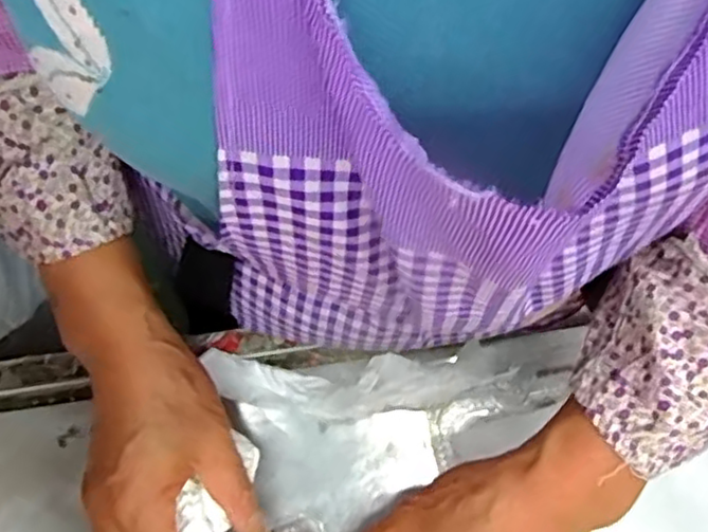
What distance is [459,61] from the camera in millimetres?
192

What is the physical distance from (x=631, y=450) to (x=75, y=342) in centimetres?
26.7

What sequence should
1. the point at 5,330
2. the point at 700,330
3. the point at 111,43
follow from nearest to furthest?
the point at 111,43 < the point at 700,330 < the point at 5,330

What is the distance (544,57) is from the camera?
187mm

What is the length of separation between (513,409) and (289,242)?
221 millimetres

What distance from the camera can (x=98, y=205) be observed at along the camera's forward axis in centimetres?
35.2

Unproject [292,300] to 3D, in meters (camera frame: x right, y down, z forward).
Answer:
(-0.032, 0.019, 0.380)

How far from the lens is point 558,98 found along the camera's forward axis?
0.633 feet

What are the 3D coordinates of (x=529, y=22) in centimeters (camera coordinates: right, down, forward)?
(4.4, -6.0, 18.1)

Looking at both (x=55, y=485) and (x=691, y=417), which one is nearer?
(x=691, y=417)

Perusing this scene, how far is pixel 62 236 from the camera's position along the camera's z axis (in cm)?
34.0

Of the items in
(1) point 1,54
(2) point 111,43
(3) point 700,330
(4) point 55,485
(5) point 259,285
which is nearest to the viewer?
(2) point 111,43

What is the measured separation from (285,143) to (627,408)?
0.193 metres

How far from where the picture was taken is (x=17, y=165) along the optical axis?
0.333 meters

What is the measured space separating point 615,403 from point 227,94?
212 mm

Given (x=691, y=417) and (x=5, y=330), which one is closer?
(x=691, y=417)

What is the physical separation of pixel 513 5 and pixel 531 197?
6.1cm

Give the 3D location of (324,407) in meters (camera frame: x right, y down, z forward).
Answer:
(-0.018, 0.086, 0.427)

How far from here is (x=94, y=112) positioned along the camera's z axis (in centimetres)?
21.7

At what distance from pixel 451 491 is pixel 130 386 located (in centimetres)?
16.0

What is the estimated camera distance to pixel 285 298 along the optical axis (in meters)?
0.380

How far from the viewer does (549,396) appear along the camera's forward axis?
0.452 meters

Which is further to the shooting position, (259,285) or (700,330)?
(259,285)
